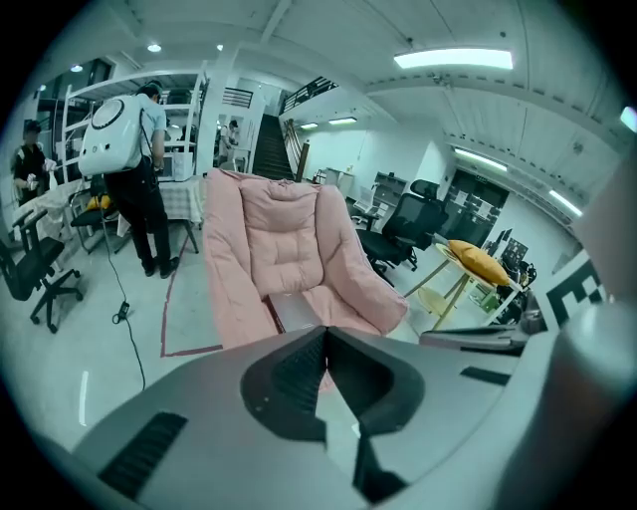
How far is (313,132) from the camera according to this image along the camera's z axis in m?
4.840

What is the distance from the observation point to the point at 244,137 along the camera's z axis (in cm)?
325.5

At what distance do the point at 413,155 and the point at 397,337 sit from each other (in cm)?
360.3

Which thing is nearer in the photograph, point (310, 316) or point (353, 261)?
point (310, 316)

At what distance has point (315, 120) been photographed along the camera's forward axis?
4318 millimetres

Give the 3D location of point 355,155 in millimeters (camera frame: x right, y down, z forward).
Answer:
(1012, -2818, 3767)

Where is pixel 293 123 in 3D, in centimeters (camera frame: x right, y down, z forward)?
(-109.9, -536.0, 490.0)

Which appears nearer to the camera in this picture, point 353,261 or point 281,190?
point 281,190

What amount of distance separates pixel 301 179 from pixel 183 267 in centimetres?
409.9

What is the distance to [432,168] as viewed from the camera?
9.478 feet

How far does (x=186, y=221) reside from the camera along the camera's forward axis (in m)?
1.081

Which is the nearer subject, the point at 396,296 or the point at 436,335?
the point at 436,335

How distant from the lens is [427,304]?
1.101 metres

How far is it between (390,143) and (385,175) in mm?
845

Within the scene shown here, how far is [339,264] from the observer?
68.5cm

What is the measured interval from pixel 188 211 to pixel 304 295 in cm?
118.9

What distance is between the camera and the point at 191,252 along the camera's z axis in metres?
1.236

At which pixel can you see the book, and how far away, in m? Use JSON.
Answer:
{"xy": [293, 309], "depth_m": 0.537}
